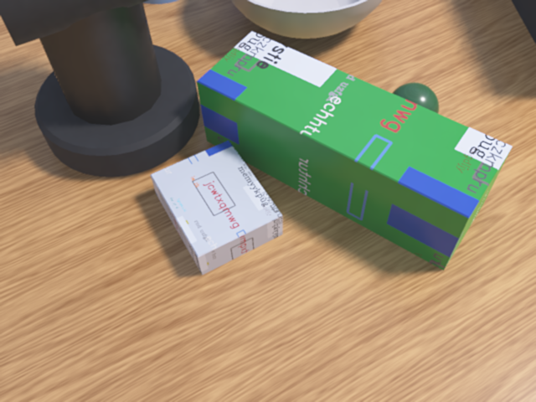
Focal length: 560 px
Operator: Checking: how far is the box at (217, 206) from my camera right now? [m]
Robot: It's 0.410 m away.
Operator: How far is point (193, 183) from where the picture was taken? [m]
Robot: Point (193, 183) sits about 0.422 m away.
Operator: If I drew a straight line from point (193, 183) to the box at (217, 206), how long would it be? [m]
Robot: Around 0.029 m.
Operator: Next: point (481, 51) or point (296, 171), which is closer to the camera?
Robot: Going with point (296, 171).
